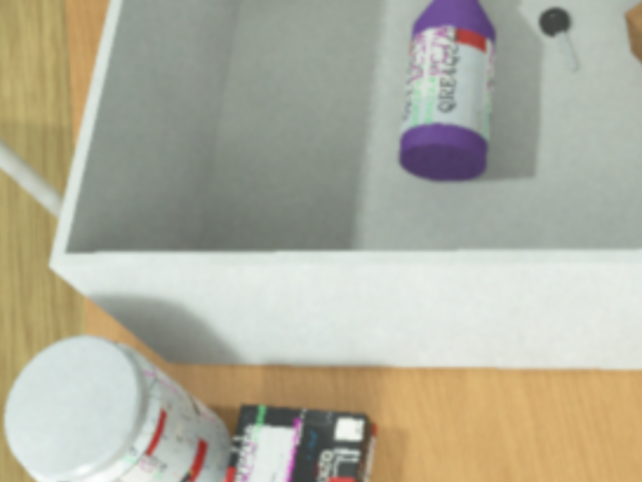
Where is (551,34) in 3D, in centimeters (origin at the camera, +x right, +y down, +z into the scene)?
(15.8, -14.2, 92.2)

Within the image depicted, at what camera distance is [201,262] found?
740mm

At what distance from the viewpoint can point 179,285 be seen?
77.3cm

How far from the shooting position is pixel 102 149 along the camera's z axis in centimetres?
80.7

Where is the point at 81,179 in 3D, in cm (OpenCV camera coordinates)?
(-13.4, -3.5, 78.4)

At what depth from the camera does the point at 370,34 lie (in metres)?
0.970

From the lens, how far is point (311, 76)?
3.180 feet

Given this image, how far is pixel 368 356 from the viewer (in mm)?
855

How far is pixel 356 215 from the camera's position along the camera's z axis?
3.002ft

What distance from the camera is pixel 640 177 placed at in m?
0.866

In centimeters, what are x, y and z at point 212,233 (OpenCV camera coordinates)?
(-7.3, -0.5, 94.1)

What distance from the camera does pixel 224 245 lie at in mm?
935
